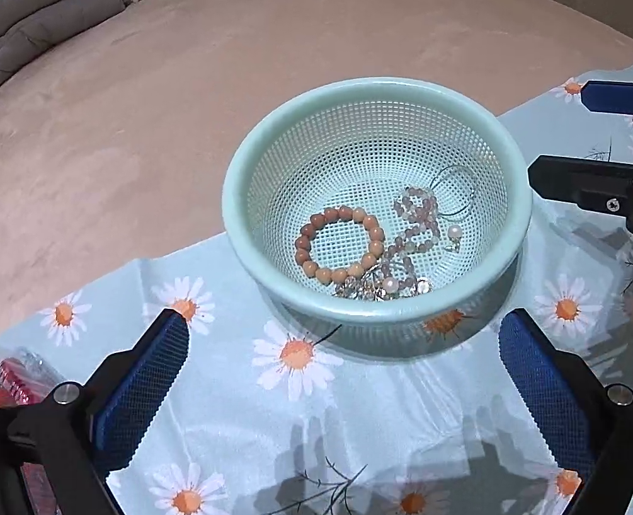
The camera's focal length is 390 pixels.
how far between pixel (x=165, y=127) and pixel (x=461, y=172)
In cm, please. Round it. 35
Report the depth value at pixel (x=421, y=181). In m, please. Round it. 0.33
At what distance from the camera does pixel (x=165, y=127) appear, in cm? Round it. 44
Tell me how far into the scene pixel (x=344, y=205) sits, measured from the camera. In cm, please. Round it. 31
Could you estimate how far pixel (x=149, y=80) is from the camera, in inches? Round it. 21
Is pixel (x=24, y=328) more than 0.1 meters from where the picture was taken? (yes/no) yes
